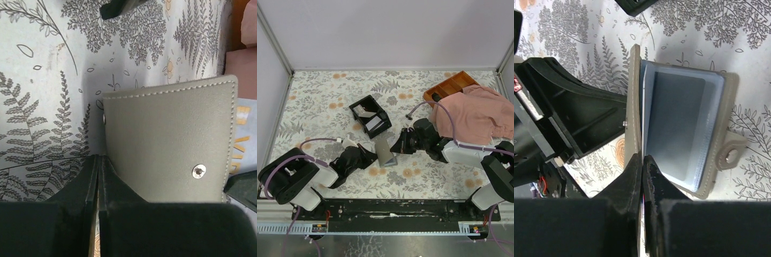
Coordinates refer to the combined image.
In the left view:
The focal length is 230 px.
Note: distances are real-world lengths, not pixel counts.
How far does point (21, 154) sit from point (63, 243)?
0.079m

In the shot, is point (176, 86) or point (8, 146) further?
point (176, 86)

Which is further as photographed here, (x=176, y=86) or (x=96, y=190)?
(x=176, y=86)

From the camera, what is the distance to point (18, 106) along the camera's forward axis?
0.328 feet

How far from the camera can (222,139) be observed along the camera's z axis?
0.136 metres

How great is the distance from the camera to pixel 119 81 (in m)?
0.161

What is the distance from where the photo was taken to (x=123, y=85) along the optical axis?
0.546ft

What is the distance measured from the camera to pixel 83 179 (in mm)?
99

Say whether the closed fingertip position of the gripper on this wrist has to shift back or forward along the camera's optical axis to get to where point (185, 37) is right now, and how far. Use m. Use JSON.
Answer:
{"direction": "forward", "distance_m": 0.099}

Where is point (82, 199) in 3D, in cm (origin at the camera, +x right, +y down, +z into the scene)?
(-1.6, 2.5, 7.8)

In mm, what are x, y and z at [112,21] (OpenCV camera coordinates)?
(-11, -68, 146)

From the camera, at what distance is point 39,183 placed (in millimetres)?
116

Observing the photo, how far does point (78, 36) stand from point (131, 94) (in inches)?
1.71

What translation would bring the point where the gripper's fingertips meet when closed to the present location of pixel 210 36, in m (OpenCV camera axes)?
(0.125, -0.140, 0.167)

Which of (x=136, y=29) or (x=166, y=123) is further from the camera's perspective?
(x=136, y=29)

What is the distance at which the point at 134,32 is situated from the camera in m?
0.168

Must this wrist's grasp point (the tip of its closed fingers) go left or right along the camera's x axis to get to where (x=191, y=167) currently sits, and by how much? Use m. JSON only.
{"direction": "right", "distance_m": 0.055}

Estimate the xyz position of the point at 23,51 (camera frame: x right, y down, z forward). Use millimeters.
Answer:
(-47, -34, 98)

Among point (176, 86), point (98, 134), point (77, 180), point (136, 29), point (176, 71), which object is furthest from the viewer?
point (176, 71)

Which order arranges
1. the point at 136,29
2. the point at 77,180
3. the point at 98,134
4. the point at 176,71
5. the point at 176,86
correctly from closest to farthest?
the point at 77,180 → the point at 176,86 → the point at 98,134 → the point at 136,29 → the point at 176,71

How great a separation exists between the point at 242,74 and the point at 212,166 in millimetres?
274

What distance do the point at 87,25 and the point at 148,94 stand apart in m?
0.053

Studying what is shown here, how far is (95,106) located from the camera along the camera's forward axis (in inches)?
5.69

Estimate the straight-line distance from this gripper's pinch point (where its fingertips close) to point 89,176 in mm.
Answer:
44

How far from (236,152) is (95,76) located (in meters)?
0.100

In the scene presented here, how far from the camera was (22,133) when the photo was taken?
10.3 centimetres
